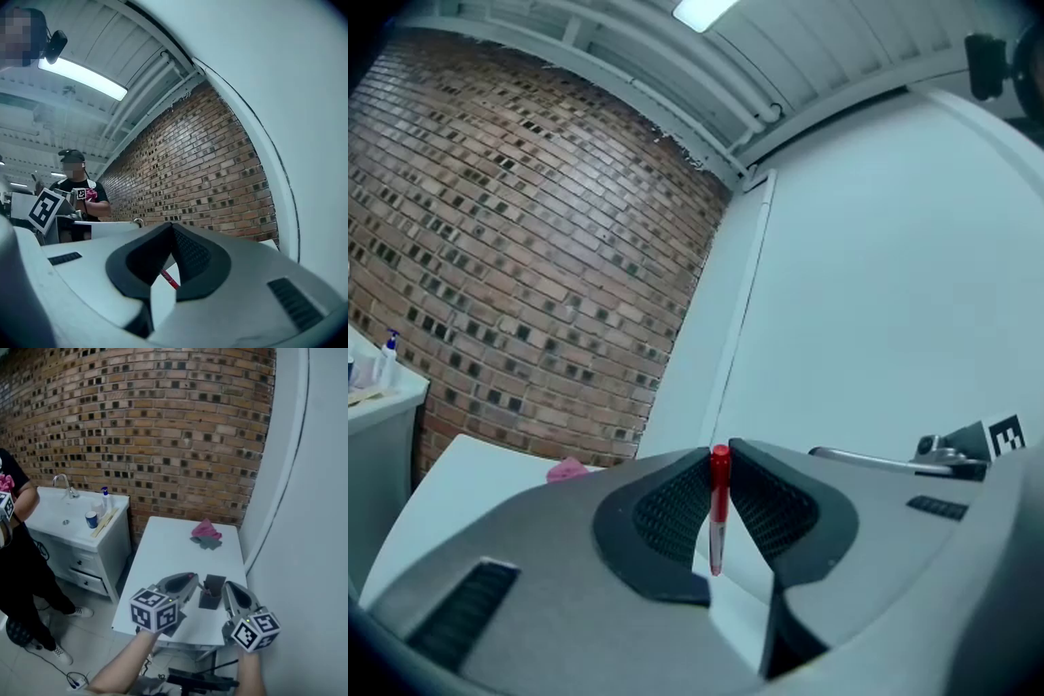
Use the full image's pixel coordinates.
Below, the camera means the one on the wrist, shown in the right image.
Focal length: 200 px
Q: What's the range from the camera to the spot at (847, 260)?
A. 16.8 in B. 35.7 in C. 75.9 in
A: A.
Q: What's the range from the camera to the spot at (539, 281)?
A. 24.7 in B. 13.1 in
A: A.
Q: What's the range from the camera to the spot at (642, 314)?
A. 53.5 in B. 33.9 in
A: B.
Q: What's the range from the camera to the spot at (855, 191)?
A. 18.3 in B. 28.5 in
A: A.
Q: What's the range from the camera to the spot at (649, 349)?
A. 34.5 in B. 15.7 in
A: A.
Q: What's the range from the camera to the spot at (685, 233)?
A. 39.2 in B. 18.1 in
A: A.
